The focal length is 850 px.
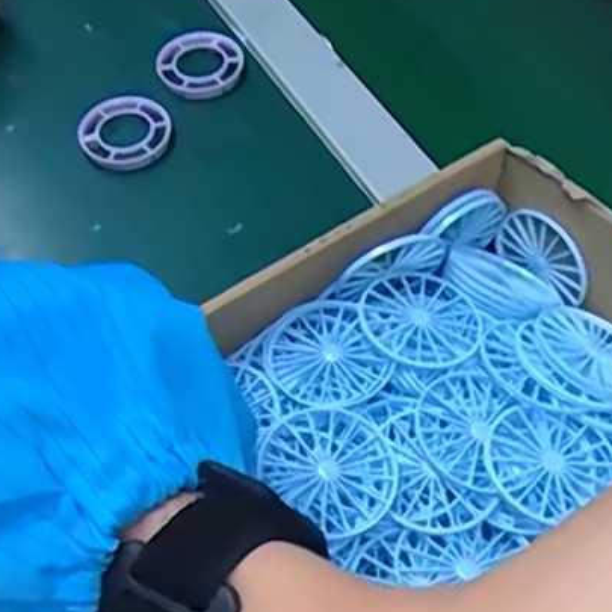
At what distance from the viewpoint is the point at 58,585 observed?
0.622ft

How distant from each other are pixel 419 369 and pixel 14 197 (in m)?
0.33

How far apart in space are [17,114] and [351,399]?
1.005 ft

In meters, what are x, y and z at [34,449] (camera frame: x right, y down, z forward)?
(-0.062, 0.033, 0.189)

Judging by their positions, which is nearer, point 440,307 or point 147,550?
point 147,550

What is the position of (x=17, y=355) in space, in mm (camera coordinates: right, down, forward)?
(-68, 12, 198)

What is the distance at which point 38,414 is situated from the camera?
0.19 metres

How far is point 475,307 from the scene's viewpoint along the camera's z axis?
36.1 centimetres

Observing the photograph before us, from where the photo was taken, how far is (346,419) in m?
0.33

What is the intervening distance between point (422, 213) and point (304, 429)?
0.352 ft

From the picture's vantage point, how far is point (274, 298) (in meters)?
0.35

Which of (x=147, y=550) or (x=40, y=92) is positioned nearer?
(x=147, y=550)

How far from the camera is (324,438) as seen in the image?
32.4 cm

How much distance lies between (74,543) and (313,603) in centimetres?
5.6

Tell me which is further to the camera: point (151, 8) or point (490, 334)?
point (151, 8)

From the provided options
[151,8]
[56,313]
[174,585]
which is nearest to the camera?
[174,585]

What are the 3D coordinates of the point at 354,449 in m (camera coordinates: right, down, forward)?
(0.018, 0.054, 0.318)

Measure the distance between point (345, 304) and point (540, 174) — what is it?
9.8cm

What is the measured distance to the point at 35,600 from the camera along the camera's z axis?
0.19m

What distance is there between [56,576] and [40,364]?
50 millimetres

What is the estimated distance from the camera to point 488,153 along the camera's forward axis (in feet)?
1.20

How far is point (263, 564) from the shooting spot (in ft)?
0.60

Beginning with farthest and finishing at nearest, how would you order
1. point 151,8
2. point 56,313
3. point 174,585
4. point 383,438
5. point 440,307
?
point 151,8 → point 440,307 → point 383,438 → point 56,313 → point 174,585
